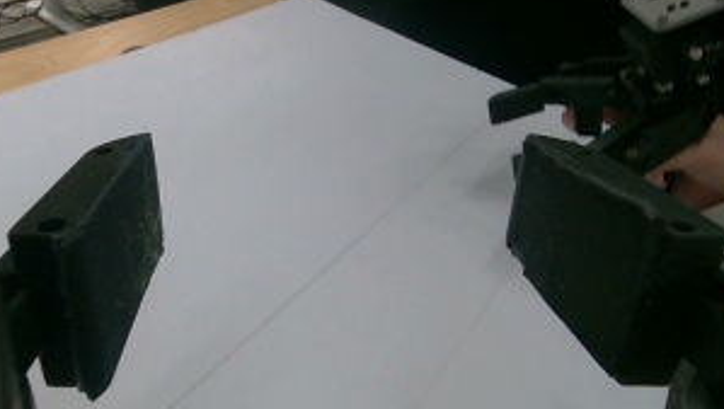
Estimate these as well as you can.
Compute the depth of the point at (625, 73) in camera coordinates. I'd estimate 39.4 centimetres.
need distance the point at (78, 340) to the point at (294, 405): 20.2 centimetres or so.
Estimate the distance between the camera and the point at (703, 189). I'd say 39.9 centimetres.
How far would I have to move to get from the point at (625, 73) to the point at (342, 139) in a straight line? Around 21.3 centimetres, point to point.
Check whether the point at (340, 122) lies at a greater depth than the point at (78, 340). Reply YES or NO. YES
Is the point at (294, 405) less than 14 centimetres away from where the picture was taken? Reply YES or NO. NO
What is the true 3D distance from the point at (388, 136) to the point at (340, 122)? 4.5 centimetres
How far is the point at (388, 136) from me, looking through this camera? Close to 46.9 centimetres.
